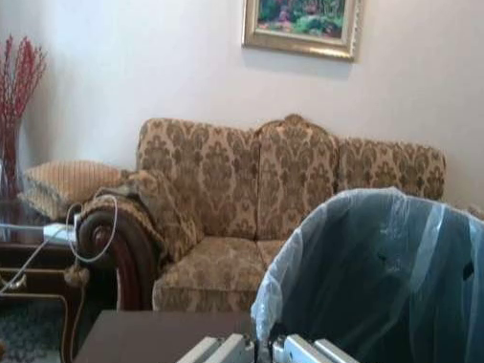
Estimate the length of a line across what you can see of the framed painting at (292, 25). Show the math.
Real size ≈ 80.3 cm
Opposite edges: (245, 23), (359, 28)
Size in the image = √((359 - 245)² + (28 - 23)²) = 114 px
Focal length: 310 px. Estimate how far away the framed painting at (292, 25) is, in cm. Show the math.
Distance from the camera = focal length · real size / size in the image = 310 · 80.3 / 114 = 218.4 cm
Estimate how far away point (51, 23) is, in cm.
198.3
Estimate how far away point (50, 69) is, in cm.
202.0
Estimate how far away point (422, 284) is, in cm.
25.2
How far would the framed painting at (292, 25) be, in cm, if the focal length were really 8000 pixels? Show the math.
Distance from the camera = focal length · real size / size in the image = 8000 · 80.3 / 114 = 5635.1 cm
